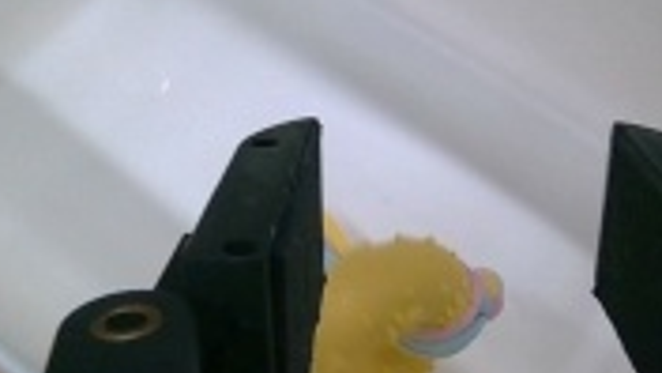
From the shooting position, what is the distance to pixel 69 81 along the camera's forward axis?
1.002 ft

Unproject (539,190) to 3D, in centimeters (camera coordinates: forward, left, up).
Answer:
(28.0, -7.3, -0.1)

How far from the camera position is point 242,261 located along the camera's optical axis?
7.4 cm

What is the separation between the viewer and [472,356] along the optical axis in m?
0.260

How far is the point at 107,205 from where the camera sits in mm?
286

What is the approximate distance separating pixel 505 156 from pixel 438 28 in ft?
0.181

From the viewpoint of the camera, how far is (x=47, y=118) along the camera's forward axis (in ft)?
0.980

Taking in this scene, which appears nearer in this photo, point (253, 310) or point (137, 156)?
point (253, 310)

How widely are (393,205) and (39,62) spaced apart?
0.457 ft

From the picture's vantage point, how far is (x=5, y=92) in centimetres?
30.0

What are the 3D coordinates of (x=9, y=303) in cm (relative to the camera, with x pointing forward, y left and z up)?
(27.3, 10.3, -3.7)

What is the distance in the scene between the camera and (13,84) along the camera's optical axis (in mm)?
301

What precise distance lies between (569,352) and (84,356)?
0.715 ft

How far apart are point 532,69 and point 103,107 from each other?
15.5 centimetres

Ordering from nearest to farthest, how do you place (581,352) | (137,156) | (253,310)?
1. (253,310)
2. (581,352)
3. (137,156)

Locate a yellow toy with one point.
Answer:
(385, 314)

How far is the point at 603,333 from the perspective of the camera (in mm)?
260

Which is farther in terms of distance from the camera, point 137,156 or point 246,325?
point 137,156
